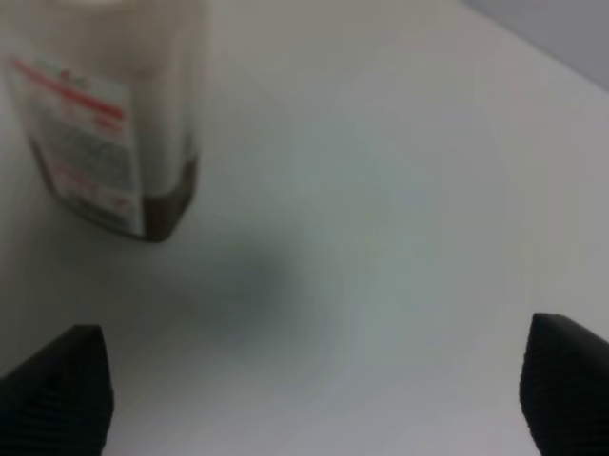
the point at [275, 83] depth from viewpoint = 31.4cm
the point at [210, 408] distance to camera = 22.6cm
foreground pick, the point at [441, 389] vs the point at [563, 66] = the point at [441, 389]
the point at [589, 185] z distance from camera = 33.2cm
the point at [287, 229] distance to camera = 27.3cm
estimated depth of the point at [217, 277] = 25.3cm
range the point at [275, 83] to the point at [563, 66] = 19.7cm
